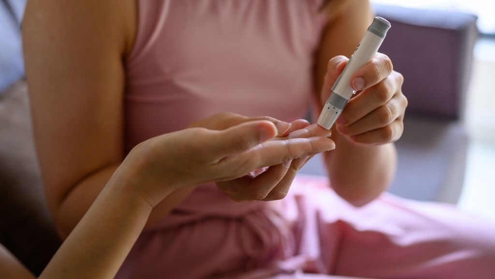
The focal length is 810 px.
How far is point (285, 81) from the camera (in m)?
0.825
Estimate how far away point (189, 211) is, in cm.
79.3
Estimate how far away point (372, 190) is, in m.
0.827
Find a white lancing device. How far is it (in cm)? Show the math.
Pixel: (350, 69)
Edges: (322, 126), (383, 18)
Size in the image = sqrt((383 - 322)**2 + (126 - 18)**2) = 124 px
Physical size ~ 9.7 cm
Distance from the camera = focal length * physical size / size in the image = 810 * 9.7 / 124 = 63.4 cm
